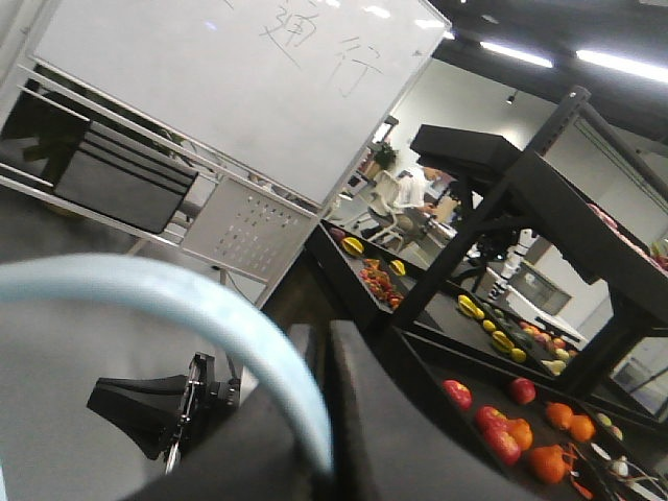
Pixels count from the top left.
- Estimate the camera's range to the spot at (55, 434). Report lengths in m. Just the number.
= 1.50
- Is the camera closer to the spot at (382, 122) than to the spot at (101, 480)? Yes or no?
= No
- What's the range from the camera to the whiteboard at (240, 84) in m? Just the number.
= 1.81
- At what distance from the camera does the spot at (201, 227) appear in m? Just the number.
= 2.04
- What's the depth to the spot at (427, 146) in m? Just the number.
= 1.85
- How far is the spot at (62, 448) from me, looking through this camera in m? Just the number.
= 1.47
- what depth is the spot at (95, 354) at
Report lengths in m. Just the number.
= 1.87
